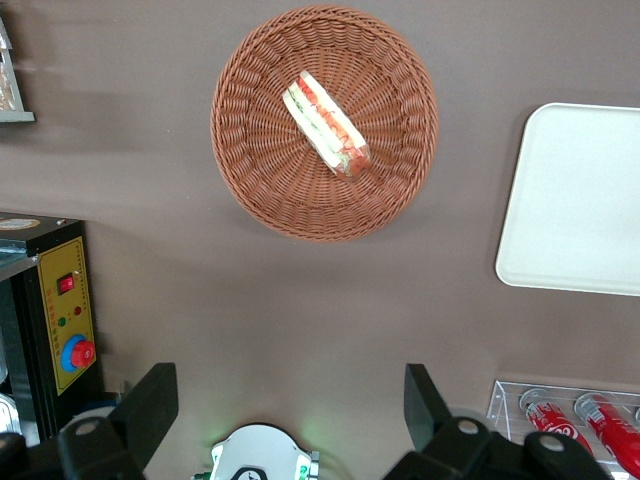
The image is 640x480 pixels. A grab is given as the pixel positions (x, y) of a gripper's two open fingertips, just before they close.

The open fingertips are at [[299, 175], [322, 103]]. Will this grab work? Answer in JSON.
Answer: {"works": false, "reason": "slips"}

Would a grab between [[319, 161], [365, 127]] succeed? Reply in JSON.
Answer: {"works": true}

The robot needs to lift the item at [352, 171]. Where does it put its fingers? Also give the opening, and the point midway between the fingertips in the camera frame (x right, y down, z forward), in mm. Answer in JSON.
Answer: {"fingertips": [[302, 143], [346, 102]], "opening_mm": 71, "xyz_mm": [2, -145, 463]}

